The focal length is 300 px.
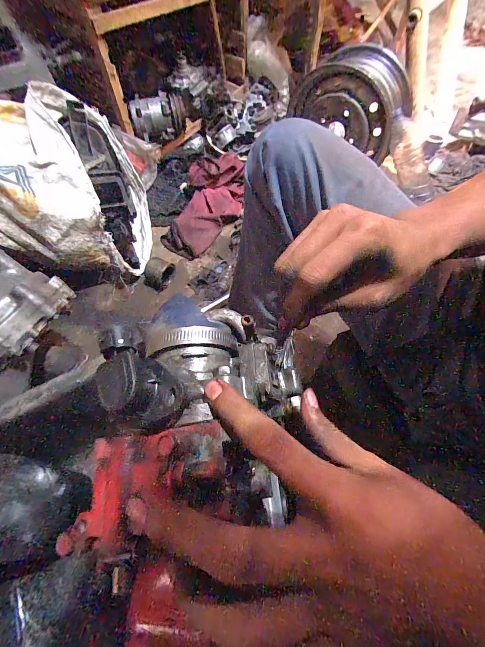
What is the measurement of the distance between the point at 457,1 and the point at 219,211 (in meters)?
1.16

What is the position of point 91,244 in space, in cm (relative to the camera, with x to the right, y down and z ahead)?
(-37.7, -19.7, 73.6)

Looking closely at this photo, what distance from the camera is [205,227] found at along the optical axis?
36.79 inches

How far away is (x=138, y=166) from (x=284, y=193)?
810 millimetres

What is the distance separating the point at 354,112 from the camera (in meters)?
0.85

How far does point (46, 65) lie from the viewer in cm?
76.5

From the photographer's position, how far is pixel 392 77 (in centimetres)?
82.1

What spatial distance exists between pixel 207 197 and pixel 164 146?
0.32 meters

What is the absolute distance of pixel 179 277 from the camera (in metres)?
0.86

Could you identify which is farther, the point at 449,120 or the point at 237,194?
the point at 449,120

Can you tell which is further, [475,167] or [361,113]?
[475,167]

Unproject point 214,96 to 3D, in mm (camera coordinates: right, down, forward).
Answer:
(-97, -788, 1024)

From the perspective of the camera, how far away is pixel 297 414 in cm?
19.8

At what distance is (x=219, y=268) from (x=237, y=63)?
2.707ft

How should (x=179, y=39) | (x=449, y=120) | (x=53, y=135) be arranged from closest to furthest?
(x=53, y=135) < (x=179, y=39) < (x=449, y=120)

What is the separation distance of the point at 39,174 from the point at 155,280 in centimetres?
35.6

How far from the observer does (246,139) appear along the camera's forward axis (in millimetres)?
1113

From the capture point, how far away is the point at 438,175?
1065mm

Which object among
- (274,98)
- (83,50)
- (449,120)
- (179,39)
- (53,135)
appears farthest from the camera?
(449,120)

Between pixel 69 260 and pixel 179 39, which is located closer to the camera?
pixel 69 260

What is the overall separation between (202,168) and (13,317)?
28.02 inches

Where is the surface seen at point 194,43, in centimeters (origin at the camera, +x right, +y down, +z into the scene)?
(-16.1, -93.6, 98.7)

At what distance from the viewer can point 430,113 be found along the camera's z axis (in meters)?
1.37
